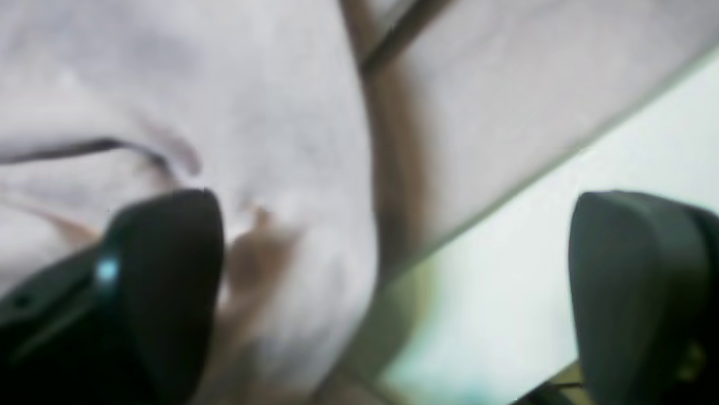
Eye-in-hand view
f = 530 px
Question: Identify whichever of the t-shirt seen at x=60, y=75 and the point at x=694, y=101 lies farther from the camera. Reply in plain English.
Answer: Looks like the point at x=694, y=101.

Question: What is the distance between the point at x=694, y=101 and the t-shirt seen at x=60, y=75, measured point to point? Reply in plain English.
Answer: Close to 18.5 cm.

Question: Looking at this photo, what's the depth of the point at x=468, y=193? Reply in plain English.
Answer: It's about 16.2 cm away.

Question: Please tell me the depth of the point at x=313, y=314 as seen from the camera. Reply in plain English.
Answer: I'd estimate 12.7 cm.

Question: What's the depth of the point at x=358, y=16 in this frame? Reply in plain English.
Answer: That's 14.4 cm.

